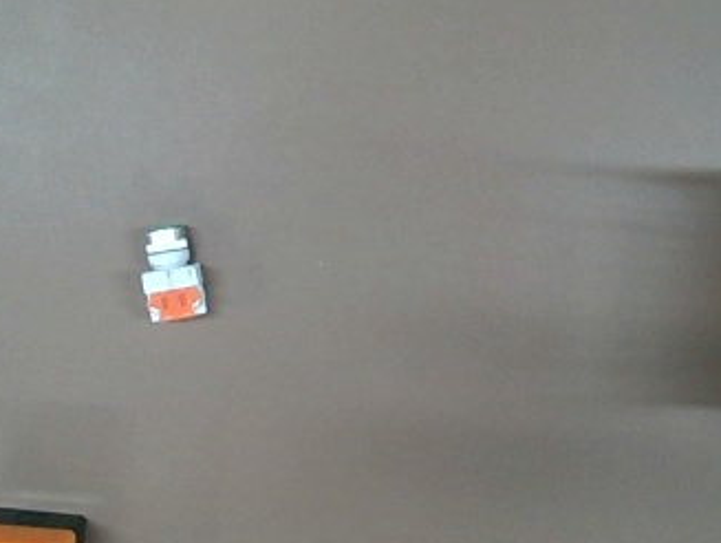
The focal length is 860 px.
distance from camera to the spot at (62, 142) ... 0.582 m
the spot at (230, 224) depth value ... 0.595 m
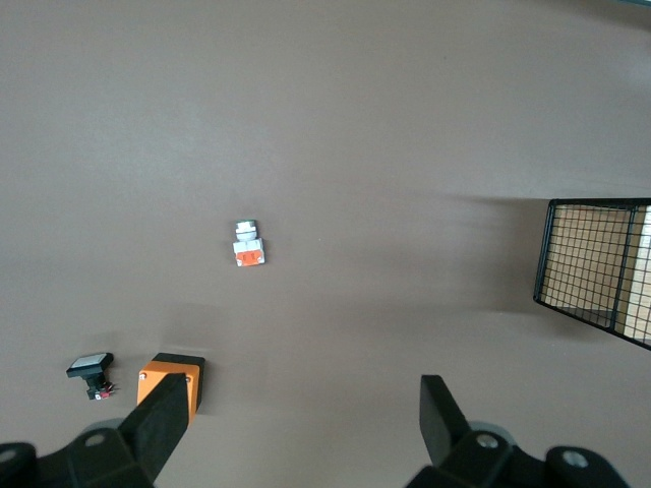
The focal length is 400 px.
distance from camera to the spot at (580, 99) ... 0.571 m
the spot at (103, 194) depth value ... 0.549 m
